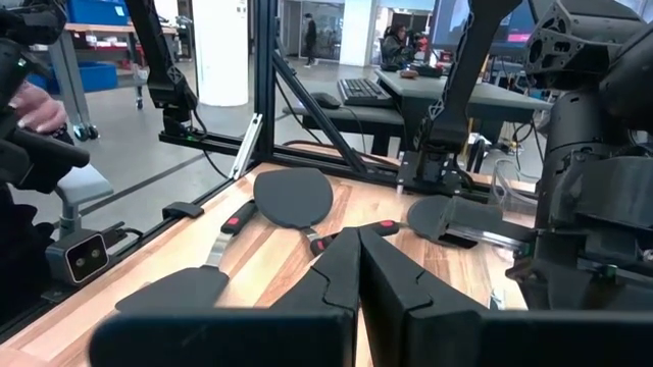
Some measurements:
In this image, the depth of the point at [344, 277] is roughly 7.0 cm.
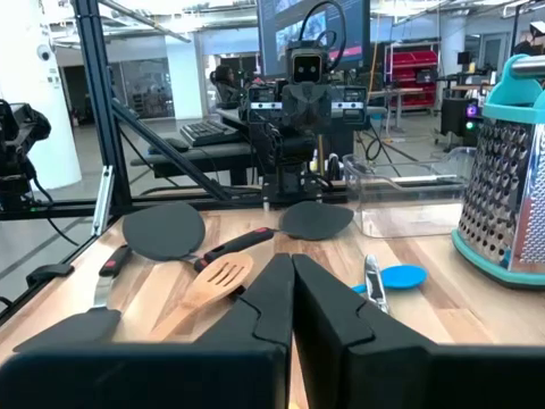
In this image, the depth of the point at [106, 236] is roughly 65.9 cm.
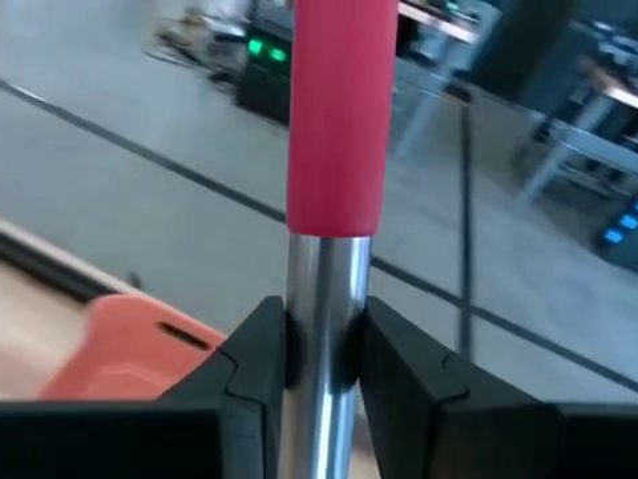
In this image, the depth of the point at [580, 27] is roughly 366.8 cm.
